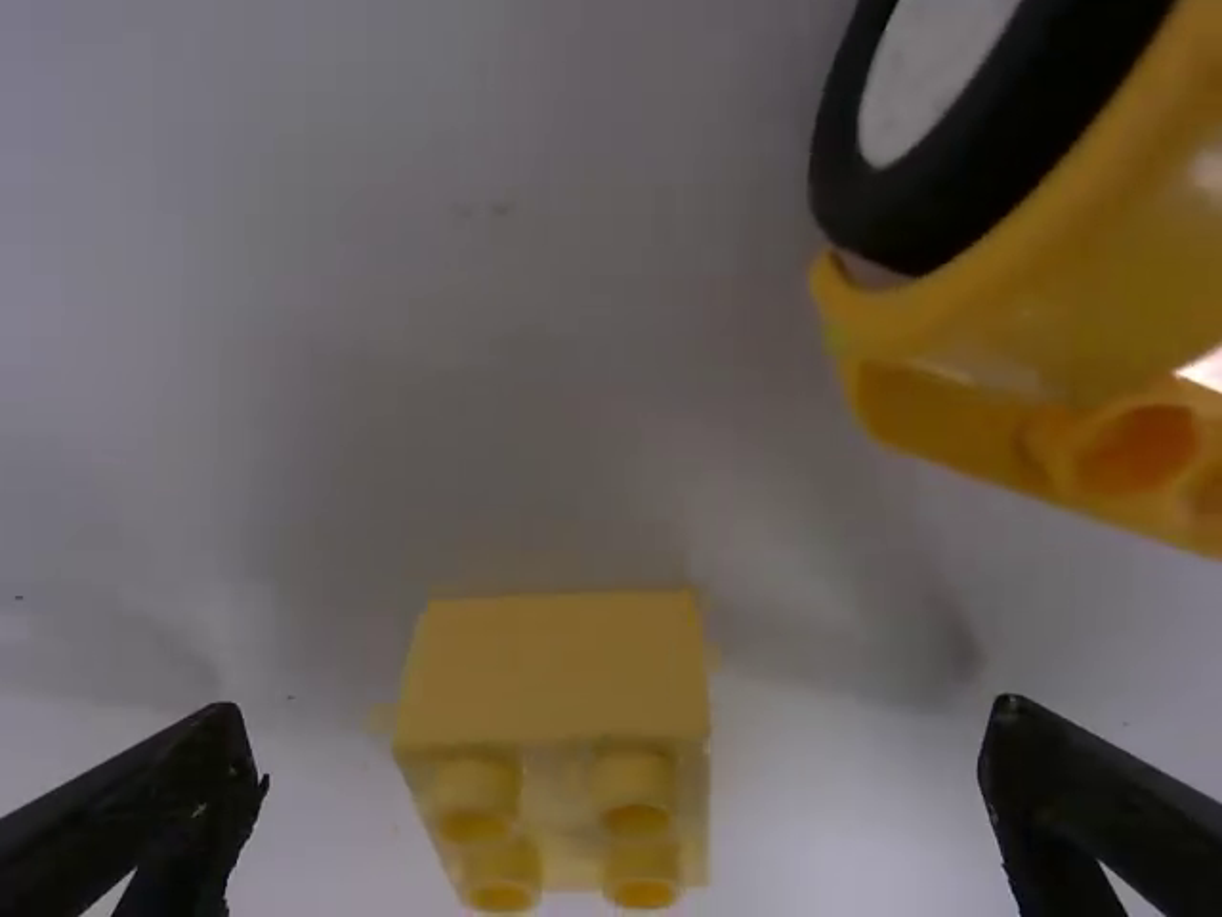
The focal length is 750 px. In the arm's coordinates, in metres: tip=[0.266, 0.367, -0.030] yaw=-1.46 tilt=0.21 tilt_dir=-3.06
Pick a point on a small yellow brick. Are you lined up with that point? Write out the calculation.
Small yellow brick: at (556, 673)
Spot straight below the gripper: (618, 741)
Gap right in the picture ≈ -0.007 m
Gap up in the picture ≈ 0.021 m
Picture right, in the arm's axes = (cos(yaw), sin(yaw)) = (cos(-1.46), sin(-1.46)) = (0.111, -0.994)
Picture up, in the arm's axes = (-sin(yaw), cos(yaw)) = (0.994, 0.111)
Move = gap right × picture right + gap up × picture up = -0.007 × (0.111, -0.994) + 0.021 × (0.994, 0.111) = (0.020, 0.009) m
Target = tip + move = (0.266, 0.367) + (0.020, 0.009) = (0.286, 0.376) m
Distance to move = √(0.020² + 0.009²) = 0.022 m
Lined up (within 0.02 m)? 0.022 ≥ 0.02, so no
